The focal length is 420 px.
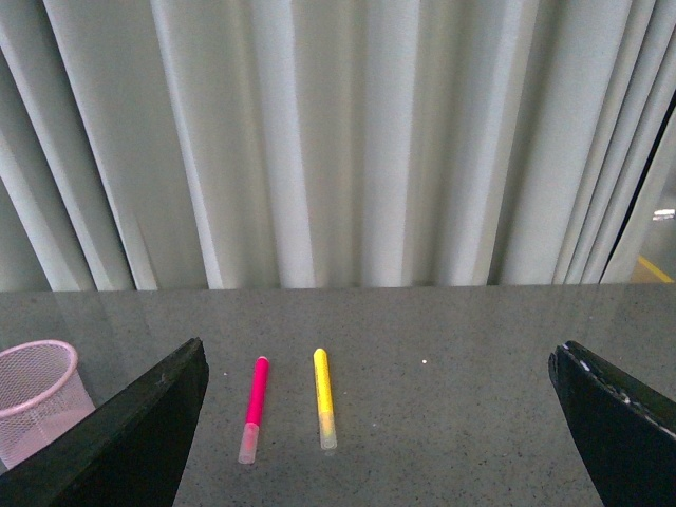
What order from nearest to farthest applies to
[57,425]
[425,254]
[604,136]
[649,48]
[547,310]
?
[57,425] → [649,48] → [604,136] → [547,310] → [425,254]

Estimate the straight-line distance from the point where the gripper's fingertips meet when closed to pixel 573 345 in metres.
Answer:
0.045

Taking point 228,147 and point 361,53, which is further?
point 228,147

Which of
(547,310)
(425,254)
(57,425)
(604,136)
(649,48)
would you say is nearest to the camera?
(57,425)

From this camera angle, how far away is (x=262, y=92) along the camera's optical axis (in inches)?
21.53

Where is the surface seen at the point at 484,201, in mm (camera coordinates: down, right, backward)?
(-80, 201, -580)

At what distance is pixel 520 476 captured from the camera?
379 millimetres

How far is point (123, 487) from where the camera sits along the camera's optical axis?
6.9cm

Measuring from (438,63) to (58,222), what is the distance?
0.576 m

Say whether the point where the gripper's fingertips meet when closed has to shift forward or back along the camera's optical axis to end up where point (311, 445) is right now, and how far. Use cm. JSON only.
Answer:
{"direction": "forward", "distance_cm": 31.2}

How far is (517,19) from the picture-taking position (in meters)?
0.461

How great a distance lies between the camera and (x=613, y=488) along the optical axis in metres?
0.080

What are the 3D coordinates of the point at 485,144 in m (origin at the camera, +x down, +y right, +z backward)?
(-0.150, 0.191, -0.547)

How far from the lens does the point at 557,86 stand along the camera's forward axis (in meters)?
0.510

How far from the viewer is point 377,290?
657mm

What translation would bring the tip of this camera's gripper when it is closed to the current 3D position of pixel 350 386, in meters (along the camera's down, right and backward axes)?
(0.123, 0.005, -0.379)

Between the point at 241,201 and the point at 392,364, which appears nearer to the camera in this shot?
the point at 392,364

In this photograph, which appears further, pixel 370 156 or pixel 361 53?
pixel 370 156

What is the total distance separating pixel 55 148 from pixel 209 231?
0.217m

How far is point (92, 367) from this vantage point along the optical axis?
20.52 inches

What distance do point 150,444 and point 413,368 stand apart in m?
0.456

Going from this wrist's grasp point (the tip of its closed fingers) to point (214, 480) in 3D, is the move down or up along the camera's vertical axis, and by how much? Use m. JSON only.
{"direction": "down", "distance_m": 0.180}

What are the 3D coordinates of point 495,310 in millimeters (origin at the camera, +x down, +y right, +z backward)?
(74, 226, -604)

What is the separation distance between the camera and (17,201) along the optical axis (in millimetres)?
573

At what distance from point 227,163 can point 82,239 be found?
0.243 meters

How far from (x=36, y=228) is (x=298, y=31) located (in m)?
0.461

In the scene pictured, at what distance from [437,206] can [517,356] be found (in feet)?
0.822
